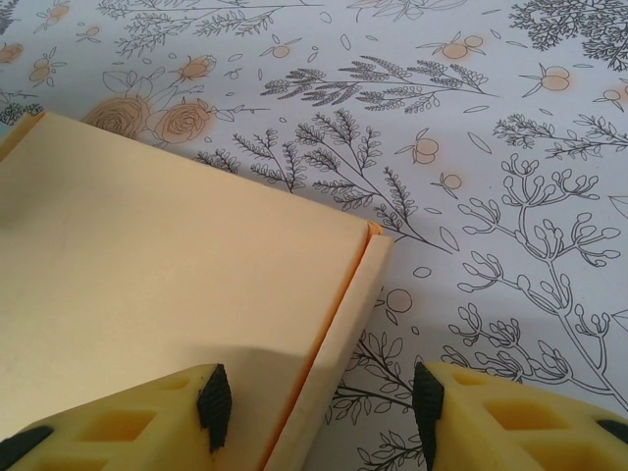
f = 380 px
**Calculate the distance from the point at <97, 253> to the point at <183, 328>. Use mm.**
39 mm

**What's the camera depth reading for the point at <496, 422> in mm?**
63 mm

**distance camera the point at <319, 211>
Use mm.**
114 mm

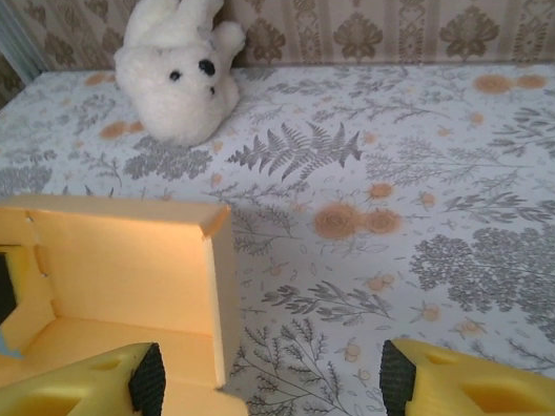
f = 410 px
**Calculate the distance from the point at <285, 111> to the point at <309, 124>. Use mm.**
44 mm

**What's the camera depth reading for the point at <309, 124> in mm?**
505 mm

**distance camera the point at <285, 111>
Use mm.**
530 mm

